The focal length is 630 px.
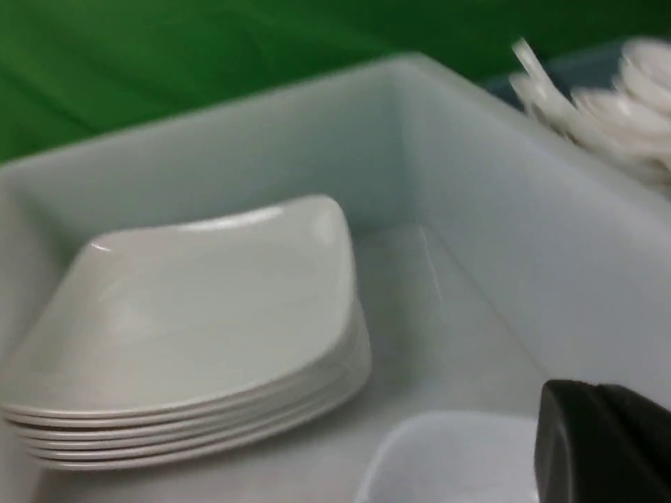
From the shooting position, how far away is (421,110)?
54.7 centimetres

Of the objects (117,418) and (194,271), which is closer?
(117,418)

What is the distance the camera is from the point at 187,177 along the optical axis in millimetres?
579

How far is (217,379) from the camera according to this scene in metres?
0.397

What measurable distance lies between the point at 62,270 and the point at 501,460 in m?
0.427

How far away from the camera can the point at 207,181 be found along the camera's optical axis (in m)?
0.582

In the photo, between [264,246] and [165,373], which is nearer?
[165,373]

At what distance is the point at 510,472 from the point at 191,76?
1.494 feet

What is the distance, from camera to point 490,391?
0.405m

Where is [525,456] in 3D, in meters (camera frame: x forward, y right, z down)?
(0.302, 0.092, 0.099)

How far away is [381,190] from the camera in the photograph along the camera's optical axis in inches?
23.83

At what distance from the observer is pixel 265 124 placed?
1.867 feet

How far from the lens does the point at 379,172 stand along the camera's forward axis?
0.599 metres

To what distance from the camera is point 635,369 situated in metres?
0.295

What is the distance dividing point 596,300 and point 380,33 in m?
0.386

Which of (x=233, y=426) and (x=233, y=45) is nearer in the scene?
(x=233, y=426)

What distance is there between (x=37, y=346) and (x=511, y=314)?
1.108 feet

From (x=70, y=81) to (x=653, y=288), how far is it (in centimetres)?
51.5

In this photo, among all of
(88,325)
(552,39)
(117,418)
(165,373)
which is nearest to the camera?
(117,418)

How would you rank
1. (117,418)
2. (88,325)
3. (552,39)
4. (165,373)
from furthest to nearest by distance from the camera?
(552,39) > (88,325) > (165,373) > (117,418)

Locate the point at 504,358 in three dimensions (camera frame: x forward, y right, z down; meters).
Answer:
(0.428, 0.116, 0.073)

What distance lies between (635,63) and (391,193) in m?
0.247

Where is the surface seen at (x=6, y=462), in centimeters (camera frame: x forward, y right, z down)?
(39.4, -20.2, 13.0)
